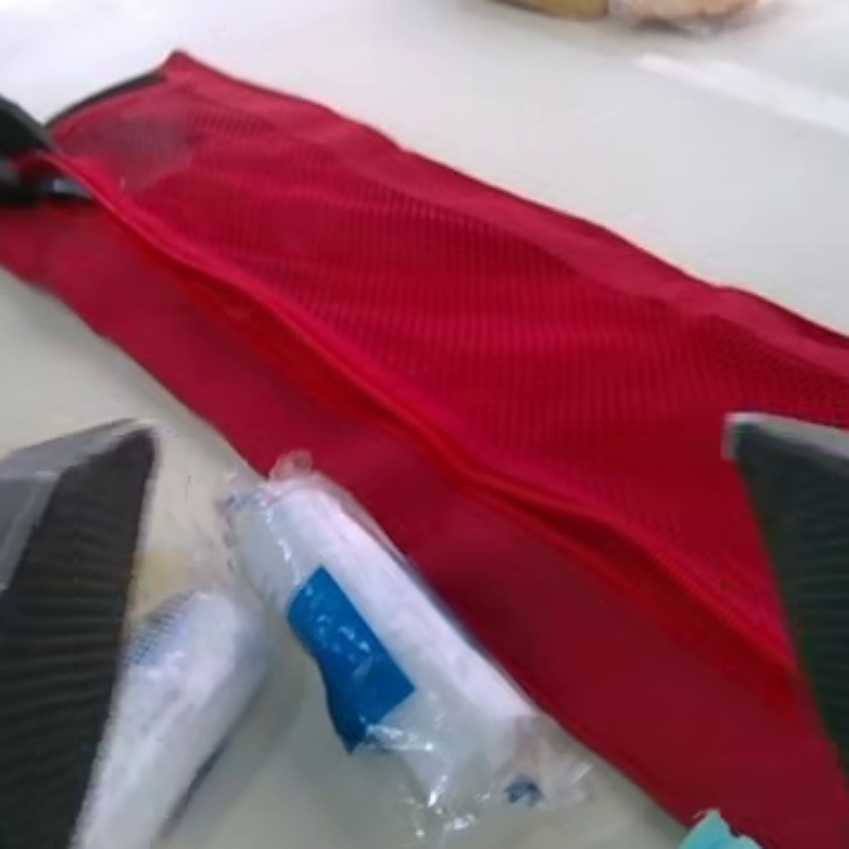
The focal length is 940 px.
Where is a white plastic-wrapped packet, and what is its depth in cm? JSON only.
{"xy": [417, 695], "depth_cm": 20.5}
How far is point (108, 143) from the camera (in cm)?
47.9
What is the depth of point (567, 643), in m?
0.23
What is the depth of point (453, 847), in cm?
20.1
